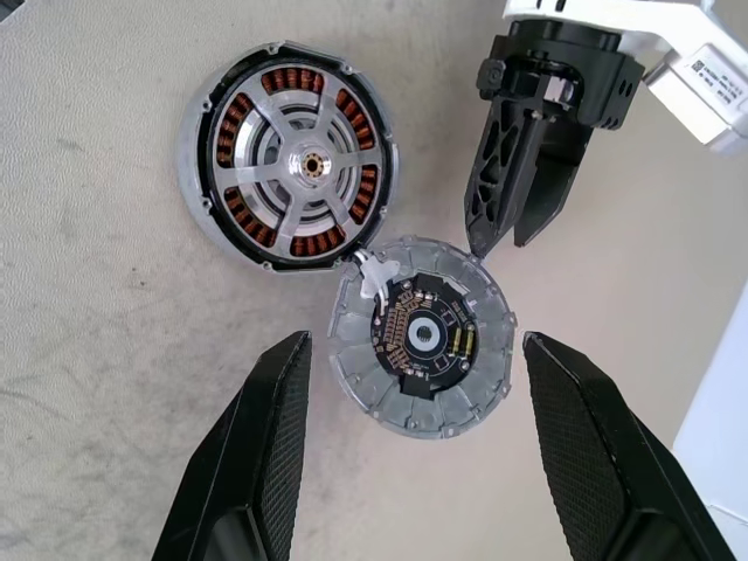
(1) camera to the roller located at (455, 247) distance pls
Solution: I can't spot any roller.
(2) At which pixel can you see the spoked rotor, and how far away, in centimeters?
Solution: (298, 164), 18.5 centimeters
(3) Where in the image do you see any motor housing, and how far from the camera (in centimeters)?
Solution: (196, 175), 17.4 centimeters
